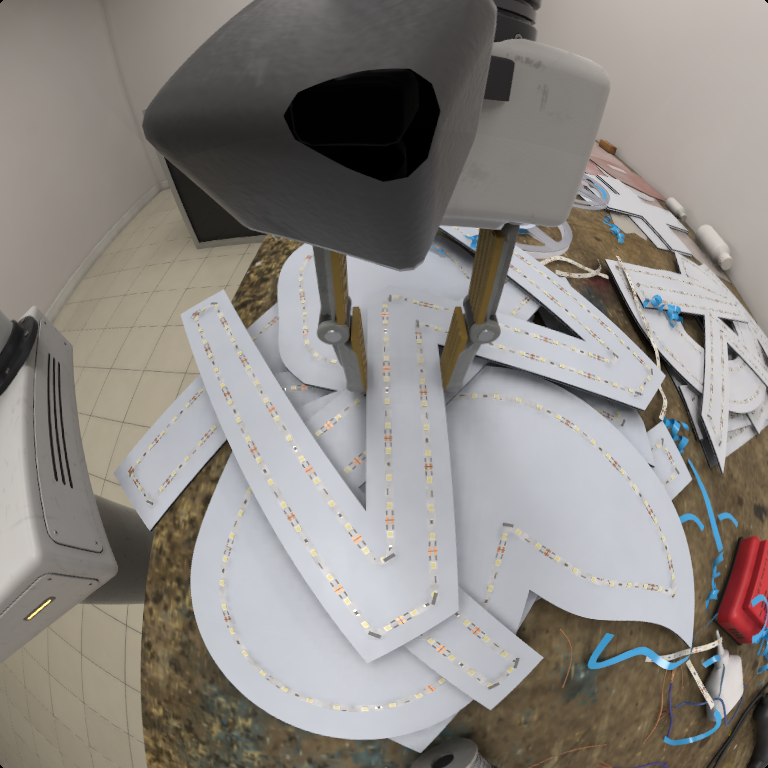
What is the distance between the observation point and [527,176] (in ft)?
0.241

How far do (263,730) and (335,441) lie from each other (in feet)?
0.728

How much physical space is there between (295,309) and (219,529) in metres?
0.195

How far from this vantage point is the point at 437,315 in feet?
0.817

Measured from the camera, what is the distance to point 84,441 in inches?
40.31

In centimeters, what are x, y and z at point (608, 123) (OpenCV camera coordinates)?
(78.4, -90.9, 68.2)

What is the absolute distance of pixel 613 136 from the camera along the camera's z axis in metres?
0.681

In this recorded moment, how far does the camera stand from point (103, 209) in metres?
1.706

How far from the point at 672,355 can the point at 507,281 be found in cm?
20.7

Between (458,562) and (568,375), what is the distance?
156 mm

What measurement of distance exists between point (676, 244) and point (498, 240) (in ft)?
1.984

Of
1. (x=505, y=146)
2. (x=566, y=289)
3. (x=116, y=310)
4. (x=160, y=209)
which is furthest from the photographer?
(x=160, y=209)

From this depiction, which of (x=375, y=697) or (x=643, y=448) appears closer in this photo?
(x=375, y=697)

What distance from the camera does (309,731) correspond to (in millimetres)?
114

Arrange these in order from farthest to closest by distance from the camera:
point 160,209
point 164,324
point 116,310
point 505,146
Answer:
1. point 160,209
2. point 116,310
3. point 164,324
4. point 505,146

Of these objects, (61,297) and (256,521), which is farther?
(61,297)

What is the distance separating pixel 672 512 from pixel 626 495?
0.053m

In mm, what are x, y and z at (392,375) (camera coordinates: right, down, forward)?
(6, -6, 222)

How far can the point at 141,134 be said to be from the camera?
177.3 centimetres

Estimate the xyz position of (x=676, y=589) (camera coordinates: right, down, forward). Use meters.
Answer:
(0.218, 0.153, 0.137)

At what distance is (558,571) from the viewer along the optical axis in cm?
16.2

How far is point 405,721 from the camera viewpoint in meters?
0.119

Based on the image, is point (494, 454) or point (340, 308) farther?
point (494, 454)
